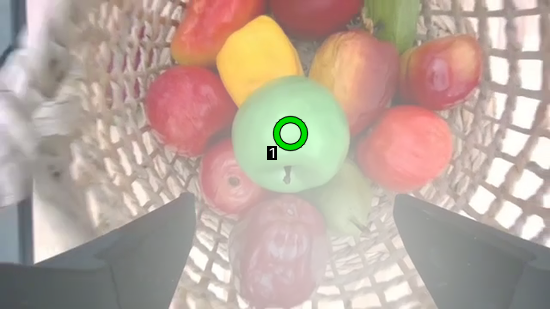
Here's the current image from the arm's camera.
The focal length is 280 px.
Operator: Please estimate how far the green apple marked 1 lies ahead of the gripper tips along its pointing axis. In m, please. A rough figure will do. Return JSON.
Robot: {"result_m": 0.07}
